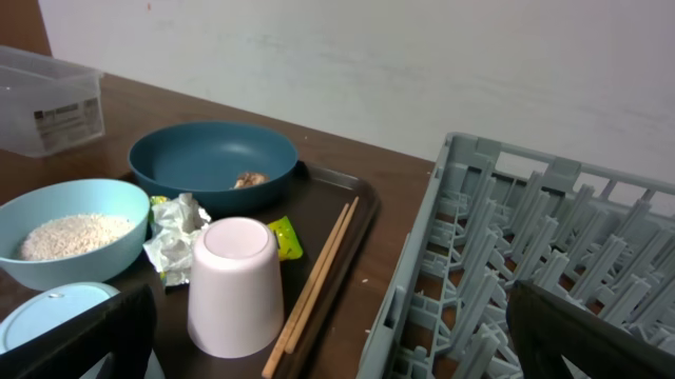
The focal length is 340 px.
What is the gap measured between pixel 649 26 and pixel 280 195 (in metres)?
0.502

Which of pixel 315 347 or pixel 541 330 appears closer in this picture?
pixel 541 330

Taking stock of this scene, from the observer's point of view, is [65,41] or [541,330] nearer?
[541,330]

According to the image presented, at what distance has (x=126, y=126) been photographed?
57.1 cm

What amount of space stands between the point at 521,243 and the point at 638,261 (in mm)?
101

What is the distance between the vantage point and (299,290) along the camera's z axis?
308 millimetres

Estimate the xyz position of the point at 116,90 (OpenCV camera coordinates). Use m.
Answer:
(-0.466, -0.210, 0.725)

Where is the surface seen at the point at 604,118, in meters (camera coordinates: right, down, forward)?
(0.380, -0.098, 0.475)

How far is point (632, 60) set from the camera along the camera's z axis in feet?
1.443

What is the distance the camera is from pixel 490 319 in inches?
10.56

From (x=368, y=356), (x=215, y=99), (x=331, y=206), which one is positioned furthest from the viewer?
(x=215, y=99)

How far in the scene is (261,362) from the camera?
246mm

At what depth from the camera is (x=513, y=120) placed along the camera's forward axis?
0.522 meters

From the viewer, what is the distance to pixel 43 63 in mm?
523

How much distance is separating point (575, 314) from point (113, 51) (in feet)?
3.170

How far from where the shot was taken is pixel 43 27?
821mm

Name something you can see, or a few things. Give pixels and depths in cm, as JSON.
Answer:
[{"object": "whitish cup", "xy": [234, 284], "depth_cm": 22.0}]

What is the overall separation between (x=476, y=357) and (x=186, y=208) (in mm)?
260
